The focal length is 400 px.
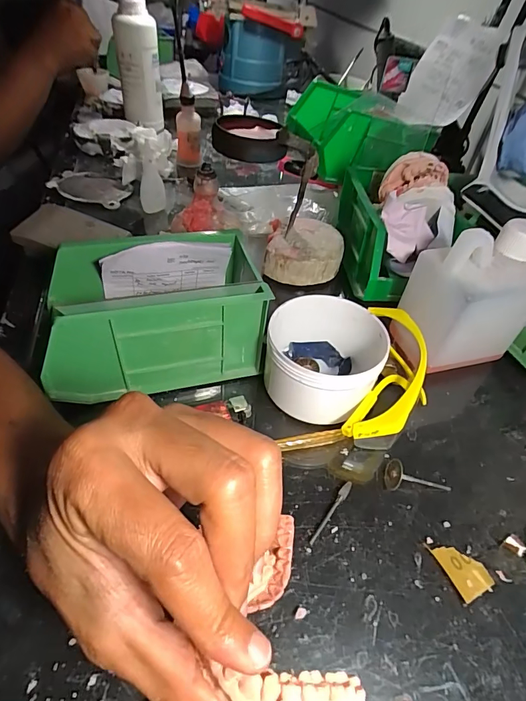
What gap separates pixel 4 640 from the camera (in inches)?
8.30

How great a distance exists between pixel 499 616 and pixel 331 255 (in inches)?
12.87

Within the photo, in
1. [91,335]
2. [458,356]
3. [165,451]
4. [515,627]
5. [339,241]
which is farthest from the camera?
[339,241]

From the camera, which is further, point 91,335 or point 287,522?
point 91,335

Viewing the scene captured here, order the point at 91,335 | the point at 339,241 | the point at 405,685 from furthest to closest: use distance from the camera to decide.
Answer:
the point at 339,241
the point at 91,335
the point at 405,685

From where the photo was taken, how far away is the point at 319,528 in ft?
0.854

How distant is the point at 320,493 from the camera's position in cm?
28.0

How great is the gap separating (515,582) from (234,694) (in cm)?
21.0

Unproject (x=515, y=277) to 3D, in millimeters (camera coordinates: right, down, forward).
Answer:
(195, -57, 309)

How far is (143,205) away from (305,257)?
9.98 inches

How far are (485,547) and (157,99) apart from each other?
82.9 centimetres

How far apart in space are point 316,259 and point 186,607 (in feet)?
1.165

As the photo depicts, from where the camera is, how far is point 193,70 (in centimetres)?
92.7

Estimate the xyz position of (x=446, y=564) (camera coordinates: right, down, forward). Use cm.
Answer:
(11.6, 13.5, 25.1)

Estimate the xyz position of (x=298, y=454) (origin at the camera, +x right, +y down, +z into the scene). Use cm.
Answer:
(2.7, 7.8, 29.9)

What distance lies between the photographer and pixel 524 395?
0.360 m

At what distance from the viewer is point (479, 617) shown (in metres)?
0.233

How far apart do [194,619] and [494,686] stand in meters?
0.199

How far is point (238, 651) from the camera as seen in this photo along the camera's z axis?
0.122 meters

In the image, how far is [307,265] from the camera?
16.55 inches

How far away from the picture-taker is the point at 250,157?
1.239 ft

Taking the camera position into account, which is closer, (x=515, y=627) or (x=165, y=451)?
(x=165, y=451)

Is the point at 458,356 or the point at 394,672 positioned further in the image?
the point at 458,356
